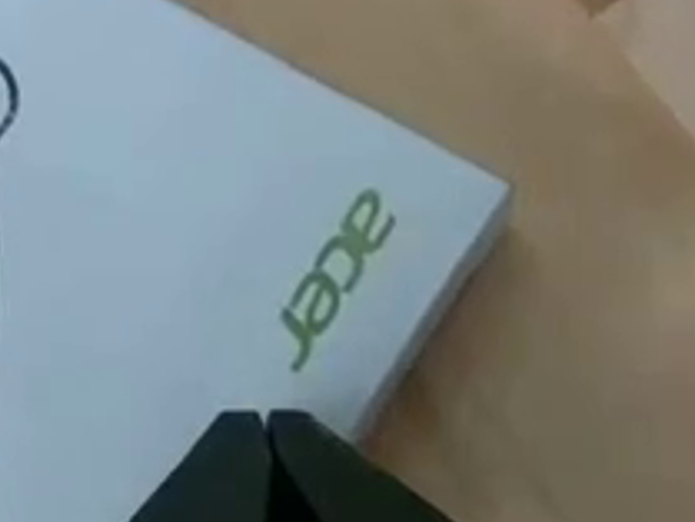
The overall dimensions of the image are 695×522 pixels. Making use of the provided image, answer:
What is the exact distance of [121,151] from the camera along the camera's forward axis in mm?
114

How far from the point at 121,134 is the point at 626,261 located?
54 millimetres

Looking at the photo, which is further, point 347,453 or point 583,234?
point 583,234

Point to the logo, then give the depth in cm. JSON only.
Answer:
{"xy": [334, 284], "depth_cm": 10.7}

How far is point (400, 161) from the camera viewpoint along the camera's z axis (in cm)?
11.0

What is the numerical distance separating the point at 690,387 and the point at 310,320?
0.124ft

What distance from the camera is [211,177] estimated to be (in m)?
0.112

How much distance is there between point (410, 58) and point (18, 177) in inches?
1.85

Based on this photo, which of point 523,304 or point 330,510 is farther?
point 523,304

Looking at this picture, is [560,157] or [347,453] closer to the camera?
[347,453]

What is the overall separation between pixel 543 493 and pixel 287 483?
3.3 cm

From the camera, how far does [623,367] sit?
0.113 metres

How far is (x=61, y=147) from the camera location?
0.379 feet

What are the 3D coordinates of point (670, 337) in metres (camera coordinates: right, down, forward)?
(0.032, 0.008, 0.113)

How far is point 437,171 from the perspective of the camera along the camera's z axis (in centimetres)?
10.9

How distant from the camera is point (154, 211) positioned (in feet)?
0.367

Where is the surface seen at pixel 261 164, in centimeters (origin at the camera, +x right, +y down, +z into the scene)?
(-0.9, -1.0, 11.2)

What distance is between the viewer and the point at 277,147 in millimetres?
112
